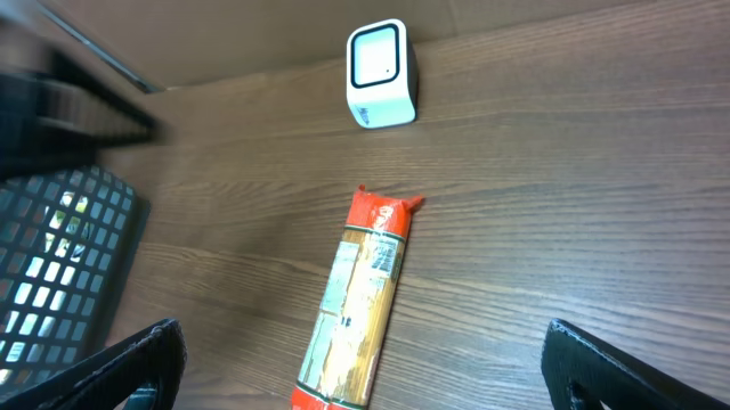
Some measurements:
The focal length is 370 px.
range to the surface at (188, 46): 78.0 cm.
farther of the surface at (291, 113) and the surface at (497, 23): The surface at (291, 113).
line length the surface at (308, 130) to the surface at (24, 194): 40.7 cm.
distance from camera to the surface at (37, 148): 20.6 cm.
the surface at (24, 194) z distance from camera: 50.6 cm.
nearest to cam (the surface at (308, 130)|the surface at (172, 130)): The surface at (308, 130).
